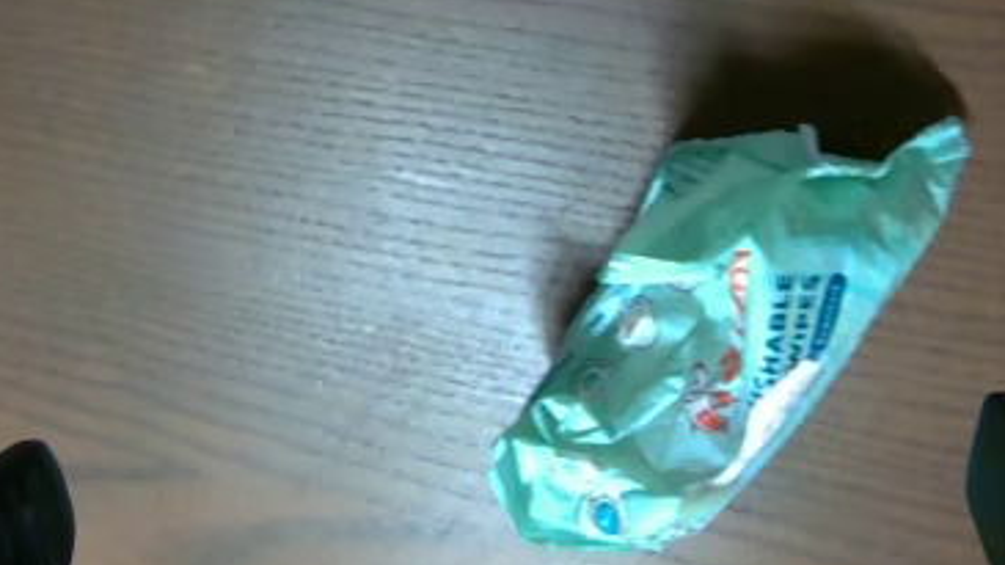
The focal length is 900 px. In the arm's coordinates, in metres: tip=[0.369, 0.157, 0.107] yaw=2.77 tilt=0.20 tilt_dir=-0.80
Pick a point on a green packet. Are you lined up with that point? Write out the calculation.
Green packet: pixel (769, 249)
Spot straight below the gripper: (588, 148)
Gap right in the picture ≈ 0.036 m
Gap up in the picture ≈ -0.001 m
Picture right, in the arm's axes = (cos(yaw), sin(yaw)) = (cos(2.77), sin(2.77)) = (-0.932, 0.363)
Picture up, in the arm's axes = (-sin(yaw), cos(yaw)) = (-0.363, -0.932)
Move = gap right × picture right + gap up × picture up = 0.036 × (-0.932, 0.363) + (-0.001) × (-0.363, -0.932) = (-0.033, 0.014) m
Target = tip + move = (0.369, 0.157) + (-0.033, 0.014) = (0.336, 0.171) m
Distance to move = √((-0.033)² + 0.014²) = 0.036 m
Lined up (within 0.02 m)? 0.036 ≥ 0.02, so no
